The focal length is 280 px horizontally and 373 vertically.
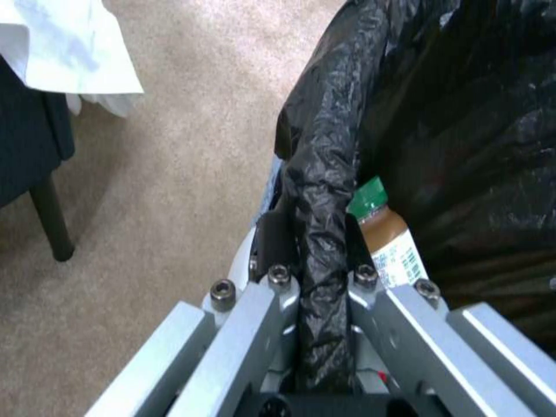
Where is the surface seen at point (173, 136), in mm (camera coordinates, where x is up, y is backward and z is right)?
(110, -587, -216)

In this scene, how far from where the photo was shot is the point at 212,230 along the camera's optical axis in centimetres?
54.5

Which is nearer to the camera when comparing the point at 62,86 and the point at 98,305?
the point at 62,86

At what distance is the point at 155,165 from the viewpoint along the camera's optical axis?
21.60 inches

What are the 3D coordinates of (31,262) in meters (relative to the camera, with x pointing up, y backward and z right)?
(-0.061, -0.414, -0.363)

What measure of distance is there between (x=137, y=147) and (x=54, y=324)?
0.263 m

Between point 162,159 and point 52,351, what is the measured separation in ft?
0.954

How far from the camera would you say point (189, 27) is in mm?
727

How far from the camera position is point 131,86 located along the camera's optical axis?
0.305 metres

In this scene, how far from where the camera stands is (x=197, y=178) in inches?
22.55

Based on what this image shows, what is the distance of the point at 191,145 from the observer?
597mm

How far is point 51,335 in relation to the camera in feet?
1.288

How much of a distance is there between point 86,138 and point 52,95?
0.992 ft

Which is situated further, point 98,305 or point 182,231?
point 182,231

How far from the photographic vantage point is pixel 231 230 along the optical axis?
1.840 ft

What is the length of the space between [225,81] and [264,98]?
0.347 ft

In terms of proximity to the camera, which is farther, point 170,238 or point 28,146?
point 170,238
